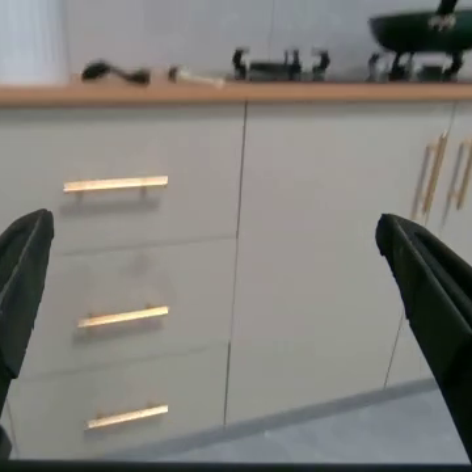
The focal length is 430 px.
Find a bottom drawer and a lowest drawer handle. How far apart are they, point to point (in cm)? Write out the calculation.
Bottom drawer: pixel (88, 413), depth ≈ 72.9 cm
Lowest drawer handle: pixel (157, 411), depth ≈ 76.2 cm
Offset across the image ≈ 11.6 cm
Depth offset = 76.2 - 72.9 = 3.3 cm
Total distance = √(offset across the image² + depth offset²) = √(11.6² + 3.3²) = 12.1 cm
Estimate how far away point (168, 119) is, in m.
0.553
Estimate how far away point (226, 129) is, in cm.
58.2
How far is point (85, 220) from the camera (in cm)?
57.7
